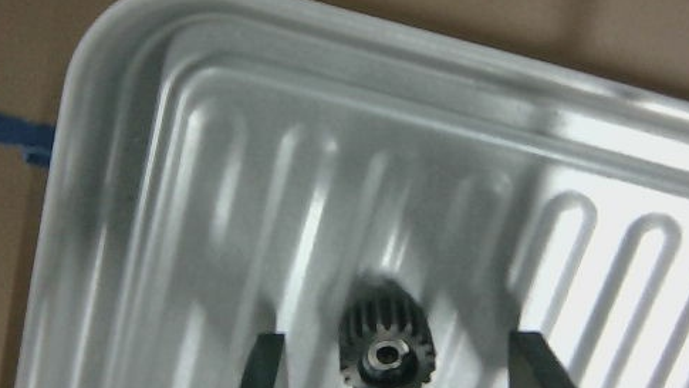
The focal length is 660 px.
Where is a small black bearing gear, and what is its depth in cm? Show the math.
Location: (388, 357)
Endpoints: (340, 341), (432, 341)
Span in pixels = 432 - 340 = 92 px
Physical span ≈ 2.0 cm
Distance from the camera = focal length × physical span / span in pixels = 660 × 2.0 / 92 = 14.3 cm
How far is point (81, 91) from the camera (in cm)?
13.1
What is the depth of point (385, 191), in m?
0.146
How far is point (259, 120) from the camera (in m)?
0.142
